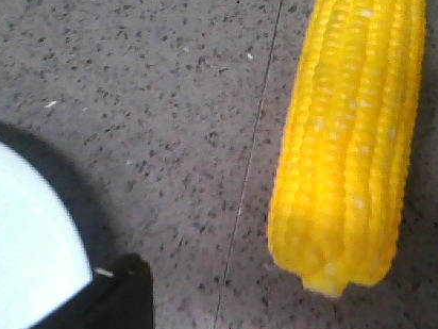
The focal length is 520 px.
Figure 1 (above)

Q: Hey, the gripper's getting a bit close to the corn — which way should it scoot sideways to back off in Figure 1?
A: left
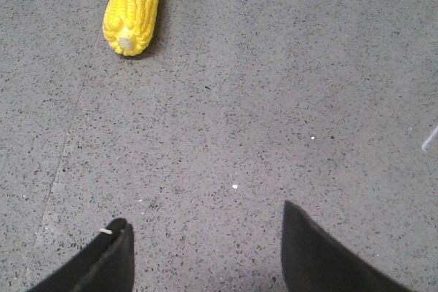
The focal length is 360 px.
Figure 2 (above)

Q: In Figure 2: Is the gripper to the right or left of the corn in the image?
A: right
